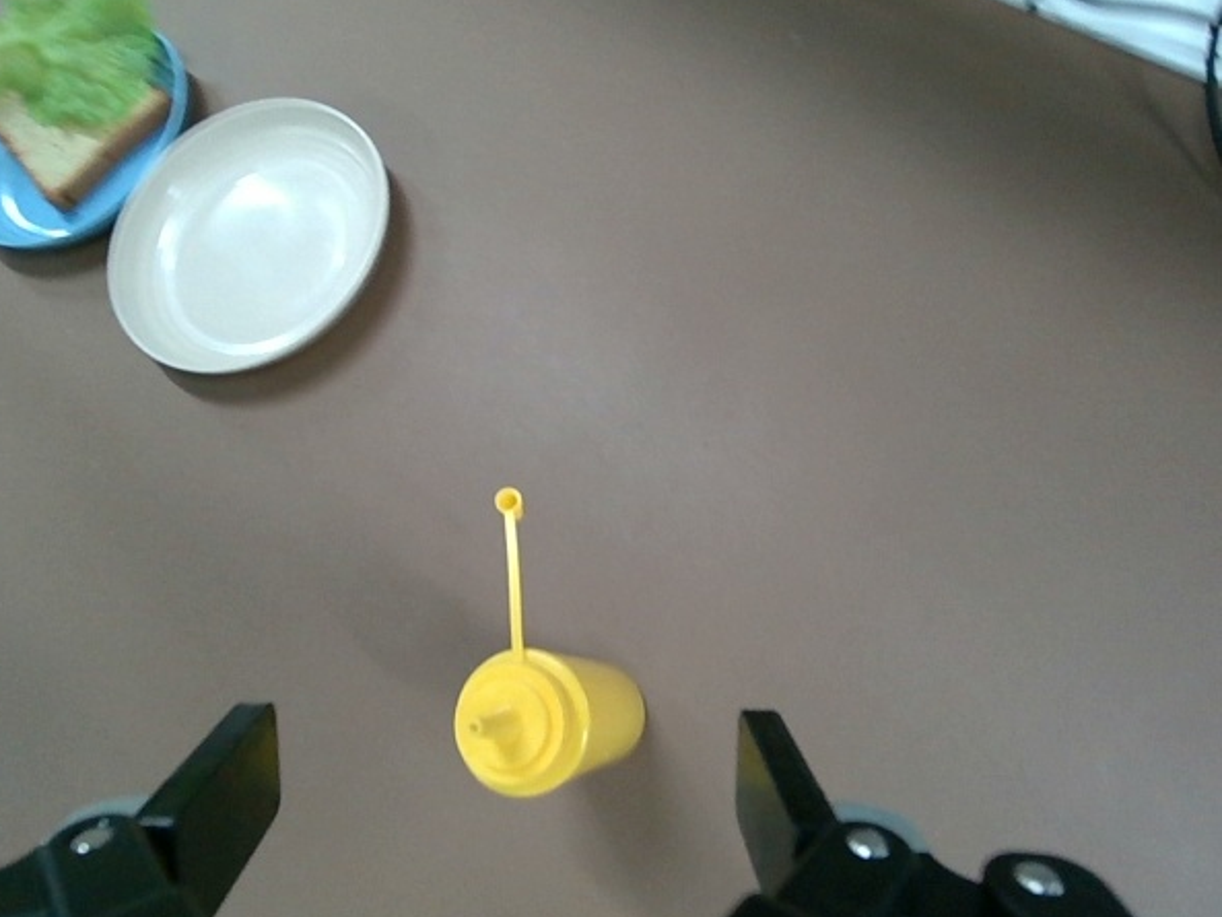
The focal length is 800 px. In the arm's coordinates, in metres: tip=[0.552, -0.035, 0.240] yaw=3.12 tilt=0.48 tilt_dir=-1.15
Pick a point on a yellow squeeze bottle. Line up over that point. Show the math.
Yellow squeeze bottle: at (542, 718)
Going straight down, the gripper lands at: (653, 708)
Offset right in the image ≈ -0.018 m
Offset up in the image ≈ 0.001 m
Image right, in the arm's axes = (cos(yaw), sin(yaw)) = (cos(3.12), sin(3.12)) = (-1.000, 0.022)
Image up, in the arm's axes = (-sin(yaw), cos(yaw)) = (-0.022, -1.000)
Move = offset right * image right + offset up * image up = -0.018 * (-1.000, 0.022) + 0.001 * (-0.022, -1.000) = (0.018, -0.001) m
New position = tip + move = (0.552, -0.035) + (0.018, -0.001) = (0.570, -0.036) m
Distance to move = sqrt(0.018^2 + (-0.001)^2) = 0.018 m
Lined up to begin with (within 0.02 m)? 0.018 < 0.02, so yes
